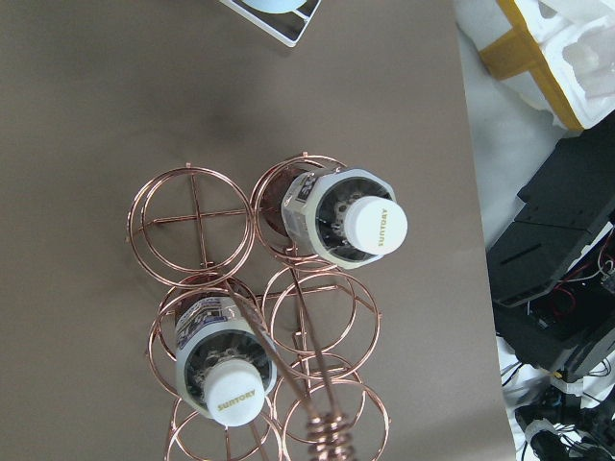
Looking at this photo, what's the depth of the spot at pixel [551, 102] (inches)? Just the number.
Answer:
19.8
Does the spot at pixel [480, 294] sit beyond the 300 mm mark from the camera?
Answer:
Yes.
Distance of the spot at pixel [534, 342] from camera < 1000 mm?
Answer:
Yes.
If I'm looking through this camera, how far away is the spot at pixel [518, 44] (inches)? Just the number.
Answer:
19.0
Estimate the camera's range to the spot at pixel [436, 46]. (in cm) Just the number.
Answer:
44.9
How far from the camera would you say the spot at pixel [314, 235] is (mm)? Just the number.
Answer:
277
